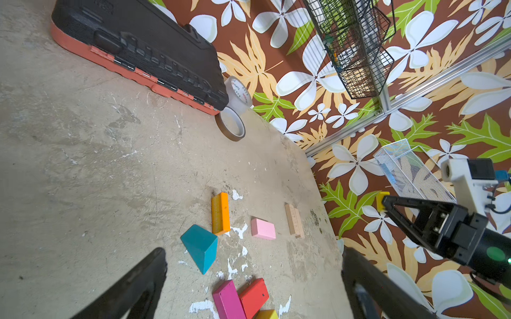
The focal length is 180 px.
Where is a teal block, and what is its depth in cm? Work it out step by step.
Pixel: (199, 240)
Edge pixels: (191, 226), (213, 261)
Span in the image = sqrt((213 - 191)**2 + (261 - 226)**2) = 41 px
Physical span ~ 5.6 cm
Distance = focal length * physical span / span in the image = 180 * 5.6 / 41 = 24.6 cm
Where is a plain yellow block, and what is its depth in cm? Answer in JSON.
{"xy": [221, 219], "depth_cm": 27.9}
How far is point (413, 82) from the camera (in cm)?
70.6
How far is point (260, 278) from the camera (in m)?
0.304
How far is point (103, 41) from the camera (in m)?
0.229
